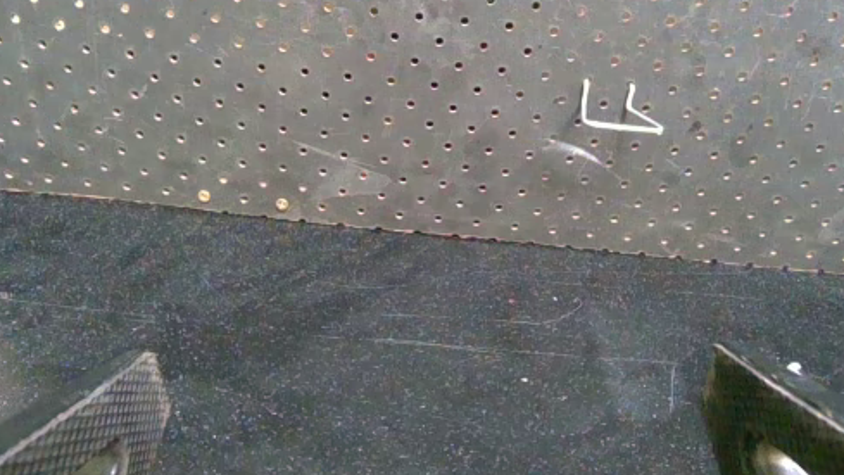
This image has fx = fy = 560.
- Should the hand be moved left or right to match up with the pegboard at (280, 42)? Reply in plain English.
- left
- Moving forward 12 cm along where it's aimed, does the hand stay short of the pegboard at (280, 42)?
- Yes.
